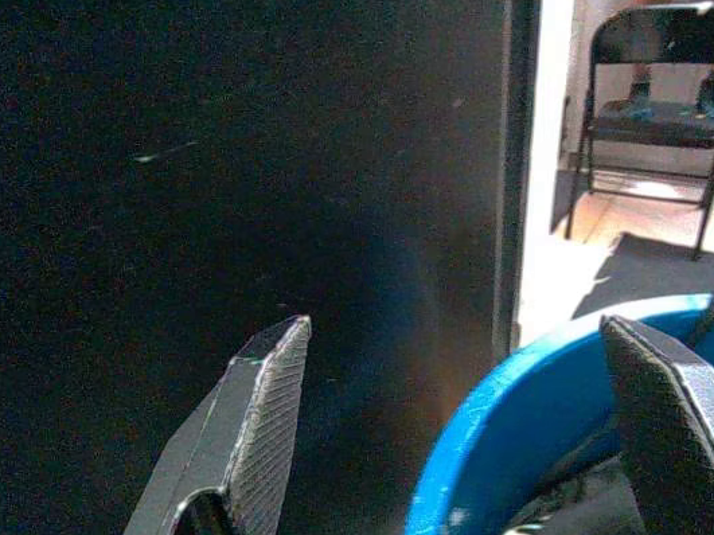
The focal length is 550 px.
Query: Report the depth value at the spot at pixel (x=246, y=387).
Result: 0.085 m.
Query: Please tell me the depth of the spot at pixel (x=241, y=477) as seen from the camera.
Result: 0.073 m.
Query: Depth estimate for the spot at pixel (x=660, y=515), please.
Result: 0.079 m.
